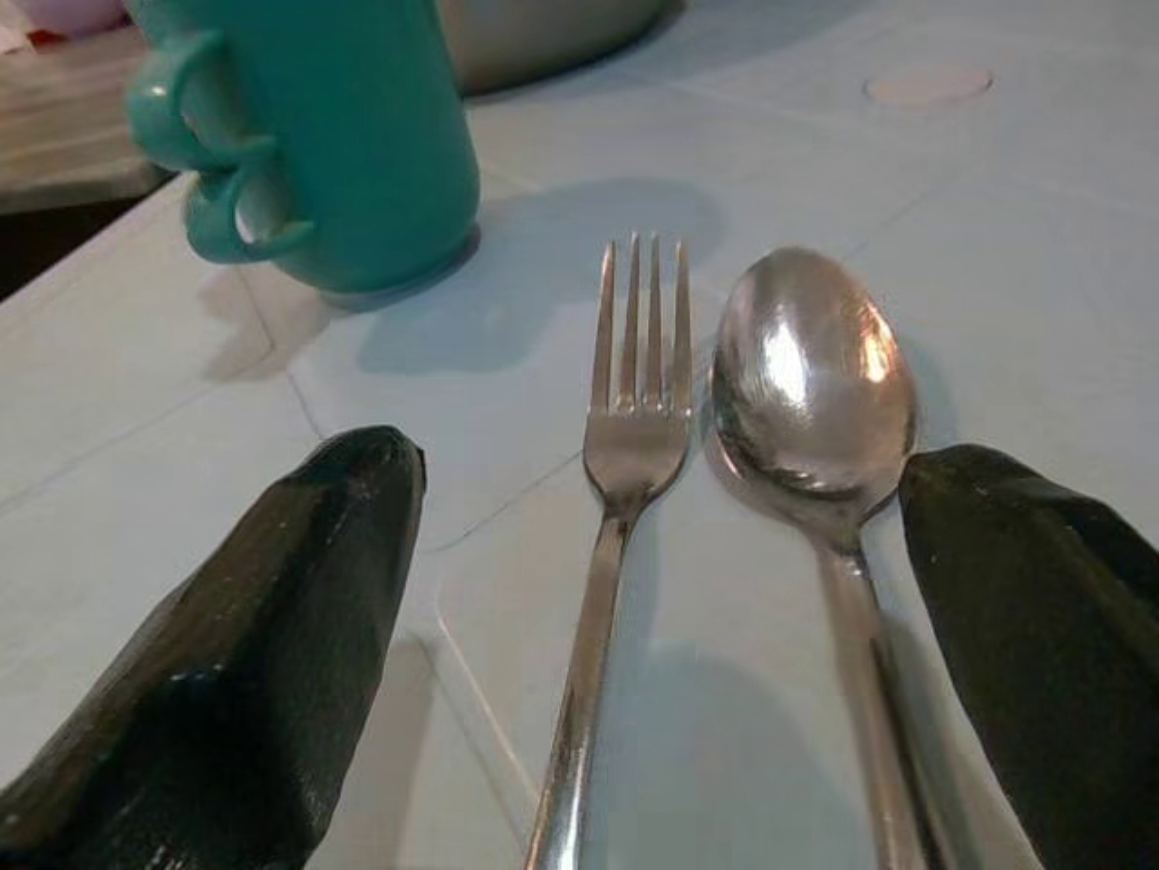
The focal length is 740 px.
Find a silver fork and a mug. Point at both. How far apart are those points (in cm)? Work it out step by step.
Silver fork: pixel (638, 434), depth ≈ 16.4 cm
Mug: pixel (316, 118), depth ≈ 19.3 cm
Offset across the image ≈ 11.6 cm
Depth offset = 19.3 - 16.4 = 2.9 cm
Straight-line distance = √(offset across the image² + depth offset²) = √(11.6² + 2.9²) = 12.0 cm
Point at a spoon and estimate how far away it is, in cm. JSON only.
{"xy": [815, 399], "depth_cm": 13.8}
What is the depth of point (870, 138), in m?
0.268
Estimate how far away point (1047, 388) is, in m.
0.159
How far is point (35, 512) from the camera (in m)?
0.187
